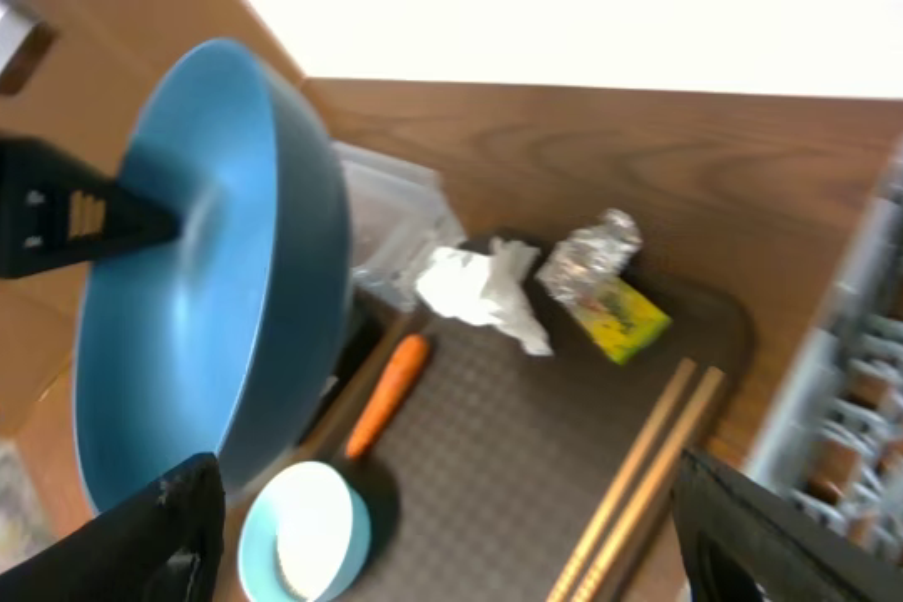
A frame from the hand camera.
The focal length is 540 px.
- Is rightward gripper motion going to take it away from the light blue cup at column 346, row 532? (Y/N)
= Y
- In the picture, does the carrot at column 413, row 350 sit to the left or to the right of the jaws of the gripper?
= left
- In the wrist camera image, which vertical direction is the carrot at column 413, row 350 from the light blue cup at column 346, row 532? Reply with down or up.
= up
